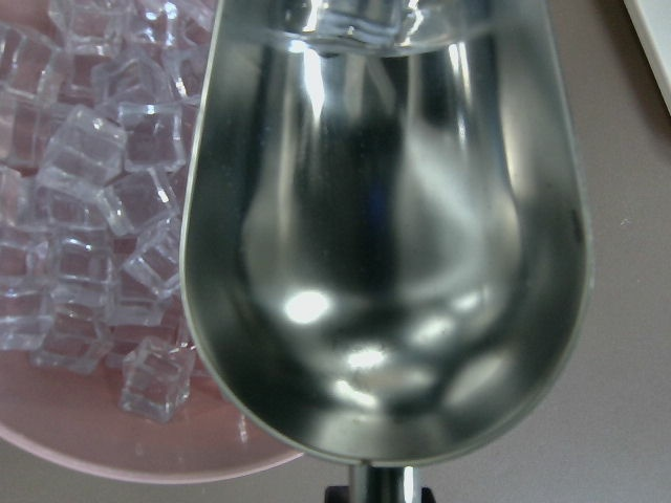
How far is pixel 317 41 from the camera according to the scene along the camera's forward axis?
0.138m

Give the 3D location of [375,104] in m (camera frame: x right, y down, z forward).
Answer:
(0.011, -0.042, 0.140)

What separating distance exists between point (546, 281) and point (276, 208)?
0.078 metres

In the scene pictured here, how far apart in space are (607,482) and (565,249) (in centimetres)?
22.1

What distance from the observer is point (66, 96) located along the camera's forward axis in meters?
0.184

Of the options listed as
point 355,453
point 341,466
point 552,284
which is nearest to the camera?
point 355,453

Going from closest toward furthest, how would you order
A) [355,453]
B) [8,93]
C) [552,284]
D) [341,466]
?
[355,453], [552,284], [8,93], [341,466]

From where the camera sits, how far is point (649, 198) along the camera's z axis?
28.0 centimetres

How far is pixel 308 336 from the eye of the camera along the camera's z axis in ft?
0.433

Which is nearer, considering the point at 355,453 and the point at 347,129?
the point at 355,453

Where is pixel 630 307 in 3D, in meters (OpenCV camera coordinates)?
(0.170, 0.033, 0.280)

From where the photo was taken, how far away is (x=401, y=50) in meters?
0.139

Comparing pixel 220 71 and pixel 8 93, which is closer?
pixel 220 71

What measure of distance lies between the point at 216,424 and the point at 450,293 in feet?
0.354

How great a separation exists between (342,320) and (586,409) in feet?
0.705

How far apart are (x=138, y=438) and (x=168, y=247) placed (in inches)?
2.81

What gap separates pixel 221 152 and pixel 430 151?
0.059m

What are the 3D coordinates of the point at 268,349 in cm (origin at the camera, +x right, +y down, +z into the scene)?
(-1.8, 2.7, 12.9)

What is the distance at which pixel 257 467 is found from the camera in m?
0.161

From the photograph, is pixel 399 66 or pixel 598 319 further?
pixel 598 319

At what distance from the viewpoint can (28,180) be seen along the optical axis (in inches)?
7.08

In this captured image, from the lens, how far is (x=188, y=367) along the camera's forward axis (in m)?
0.197

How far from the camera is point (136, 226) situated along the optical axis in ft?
0.623
